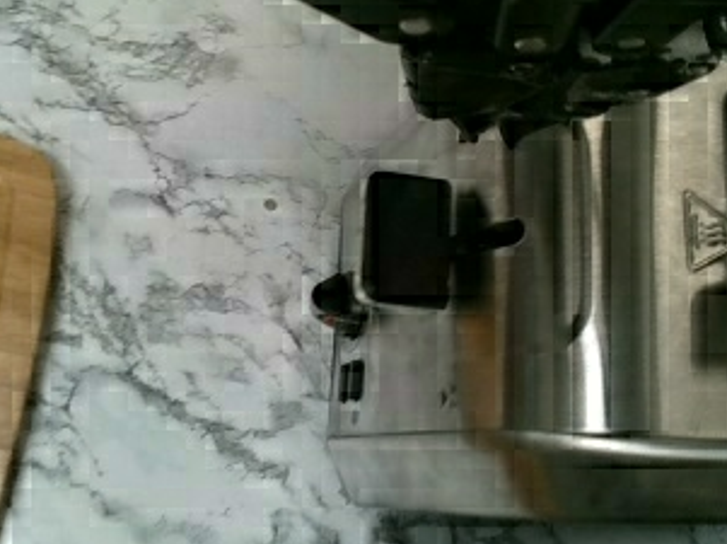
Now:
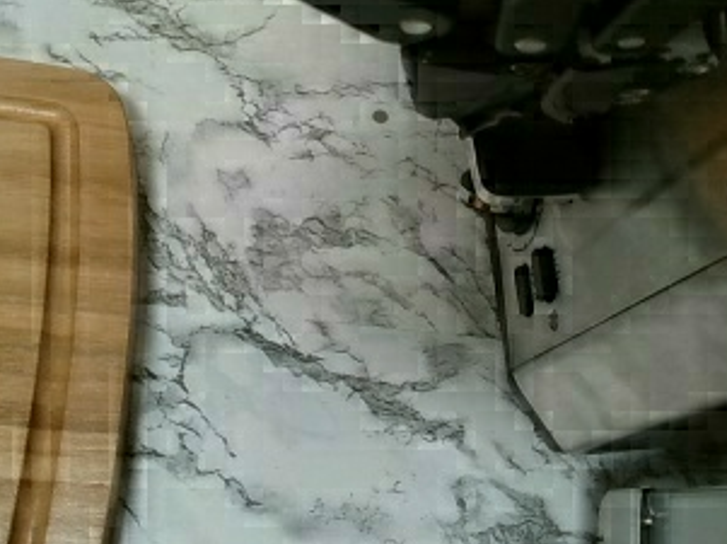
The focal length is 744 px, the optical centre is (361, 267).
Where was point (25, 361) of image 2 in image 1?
out of view
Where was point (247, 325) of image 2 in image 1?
[129, 368]
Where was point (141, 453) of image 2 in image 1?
[27, 463]
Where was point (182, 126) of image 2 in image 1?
[102, 192]
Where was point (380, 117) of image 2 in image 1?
[270, 205]
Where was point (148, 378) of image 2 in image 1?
[41, 404]
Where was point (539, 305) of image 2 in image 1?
[348, 401]
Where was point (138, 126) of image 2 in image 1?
[64, 187]
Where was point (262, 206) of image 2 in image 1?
[158, 270]
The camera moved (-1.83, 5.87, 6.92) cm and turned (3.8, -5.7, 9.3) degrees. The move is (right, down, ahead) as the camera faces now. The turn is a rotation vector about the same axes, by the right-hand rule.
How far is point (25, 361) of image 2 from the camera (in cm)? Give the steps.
In image 1: out of view, so can't triangulate
Depth ≈ 22.7 cm
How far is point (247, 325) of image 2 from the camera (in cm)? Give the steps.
In image 1: (129, 368)
Lens distortion: small
Corrected for the turn = (129, 368) rotated by (-3.8, 5.7, -9.3) degrees = (228, 446)
Parallax in y = 446 - 325 = 121 px
Pixels from centre = 446 - 267 = 179 px
Depth = (focal length · move down - pixels from centre · move ahead) / parallax = (744 · 5.87 - 179 · 6.92) / 121 = (4367.28 - 1238.68) / 121 = 3128.6 / 121 = 25.9 cm
